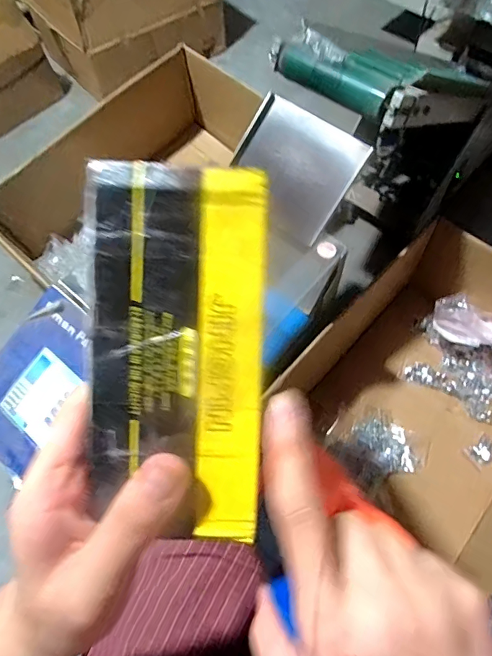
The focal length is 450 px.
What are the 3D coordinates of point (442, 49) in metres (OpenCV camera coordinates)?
(0.534, -0.757, 1.149)

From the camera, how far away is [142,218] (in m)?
0.190

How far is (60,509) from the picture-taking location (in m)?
0.193

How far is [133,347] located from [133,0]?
131.7cm

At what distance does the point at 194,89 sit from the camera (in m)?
0.968

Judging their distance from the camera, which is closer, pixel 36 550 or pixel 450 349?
pixel 36 550

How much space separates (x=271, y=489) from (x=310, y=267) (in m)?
0.405

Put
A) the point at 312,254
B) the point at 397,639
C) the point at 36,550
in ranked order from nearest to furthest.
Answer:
the point at 397,639, the point at 36,550, the point at 312,254

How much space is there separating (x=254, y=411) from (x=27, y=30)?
4.473 ft

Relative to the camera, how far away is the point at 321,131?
0.583 meters

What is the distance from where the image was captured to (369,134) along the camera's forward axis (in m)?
0.994

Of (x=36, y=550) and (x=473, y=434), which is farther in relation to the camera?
(x=473, y=434)

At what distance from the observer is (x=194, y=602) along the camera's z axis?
1.382ft

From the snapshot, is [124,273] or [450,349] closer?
[124,273]

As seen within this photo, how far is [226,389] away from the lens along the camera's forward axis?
0.201 m

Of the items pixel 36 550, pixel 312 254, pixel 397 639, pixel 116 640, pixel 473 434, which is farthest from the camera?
pixel 473 434

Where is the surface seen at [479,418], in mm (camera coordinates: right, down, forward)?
(441, 170, 828)

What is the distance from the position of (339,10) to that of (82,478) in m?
1.815

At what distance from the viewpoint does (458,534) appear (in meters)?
0.742

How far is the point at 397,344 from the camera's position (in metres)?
0.895

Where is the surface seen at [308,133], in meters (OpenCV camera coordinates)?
(0.085, -0.266, 0.593)

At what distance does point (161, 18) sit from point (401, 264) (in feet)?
3.274

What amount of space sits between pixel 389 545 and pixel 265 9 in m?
1.795
